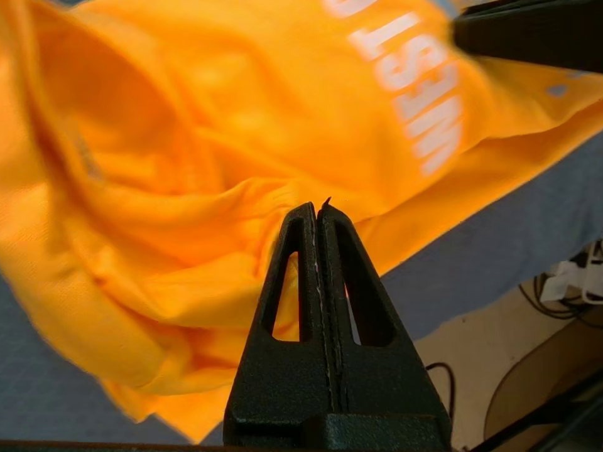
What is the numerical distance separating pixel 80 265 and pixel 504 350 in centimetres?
102.8

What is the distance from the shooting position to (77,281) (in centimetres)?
12.9

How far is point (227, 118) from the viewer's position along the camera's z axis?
0.16 m

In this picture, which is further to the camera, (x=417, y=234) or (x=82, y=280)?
(x=417, y=234)

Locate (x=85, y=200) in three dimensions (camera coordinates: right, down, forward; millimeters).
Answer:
(-76, -9, 139)

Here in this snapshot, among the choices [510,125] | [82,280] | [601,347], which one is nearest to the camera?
[82,280]

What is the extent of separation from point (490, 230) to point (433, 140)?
0.11 meters

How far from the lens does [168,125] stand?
15.0 cm

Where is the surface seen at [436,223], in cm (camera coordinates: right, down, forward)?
(6.2, -0.1, 19.2)

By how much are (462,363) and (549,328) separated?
0.27m

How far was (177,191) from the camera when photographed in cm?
15.2

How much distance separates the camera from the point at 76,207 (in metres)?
0.14

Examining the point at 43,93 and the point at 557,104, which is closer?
the point at 43,93

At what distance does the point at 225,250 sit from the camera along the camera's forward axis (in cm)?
15.7

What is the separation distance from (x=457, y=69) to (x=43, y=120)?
0.515 ft

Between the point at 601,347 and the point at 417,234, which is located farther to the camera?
the point at 601,347

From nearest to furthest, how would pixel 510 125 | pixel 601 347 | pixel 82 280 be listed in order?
pixel 82 280, pixel 510 125, pixel 601 347

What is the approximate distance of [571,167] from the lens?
0.27 meters

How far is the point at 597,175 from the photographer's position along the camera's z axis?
27.8cm

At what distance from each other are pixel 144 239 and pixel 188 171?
30 millimetres

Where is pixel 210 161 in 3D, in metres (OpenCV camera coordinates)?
(-0.035, -0.024, 0.151)

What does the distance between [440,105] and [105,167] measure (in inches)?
5.21

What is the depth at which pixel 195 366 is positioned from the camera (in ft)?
0.51
